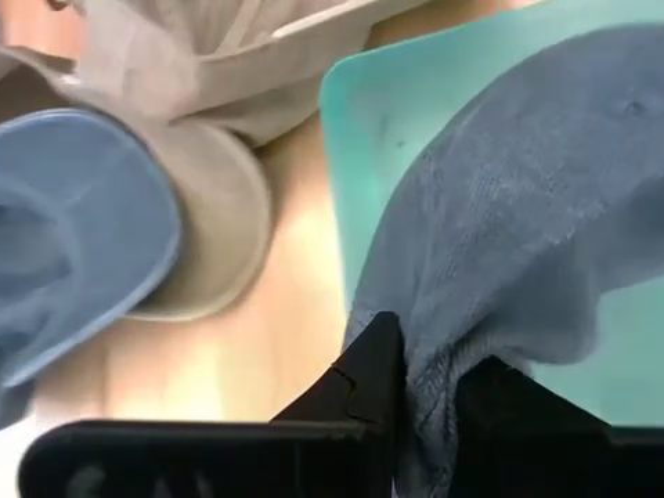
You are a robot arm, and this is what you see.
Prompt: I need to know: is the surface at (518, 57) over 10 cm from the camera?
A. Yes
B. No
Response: A.

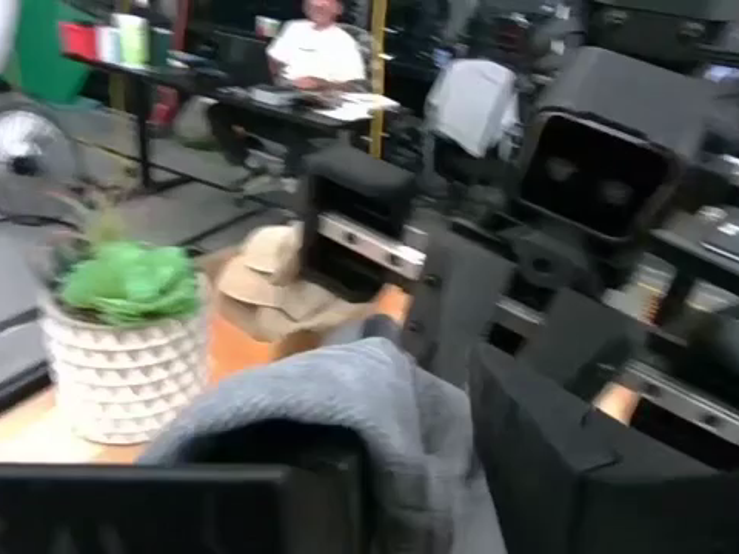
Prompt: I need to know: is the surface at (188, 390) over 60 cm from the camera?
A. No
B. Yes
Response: A.

